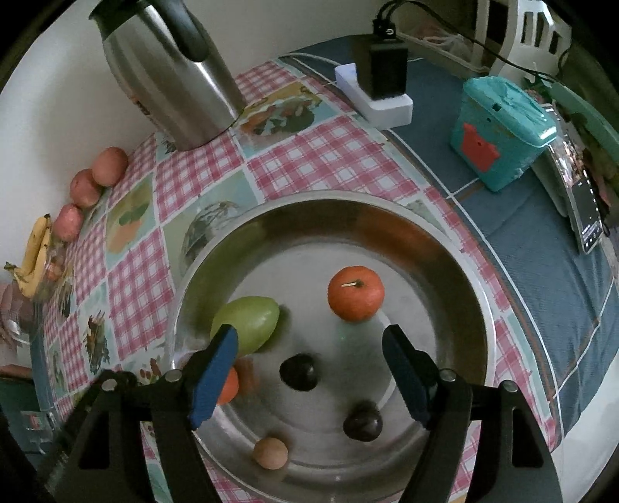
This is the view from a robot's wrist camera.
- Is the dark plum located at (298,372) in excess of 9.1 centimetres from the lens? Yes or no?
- Yes
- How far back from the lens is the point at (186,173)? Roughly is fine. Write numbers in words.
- Twenty-five centimetres
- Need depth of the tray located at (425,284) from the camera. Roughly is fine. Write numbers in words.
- Fifteen centimetres
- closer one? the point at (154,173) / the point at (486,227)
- The point at (486,227)
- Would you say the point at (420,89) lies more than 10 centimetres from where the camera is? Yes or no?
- Yes
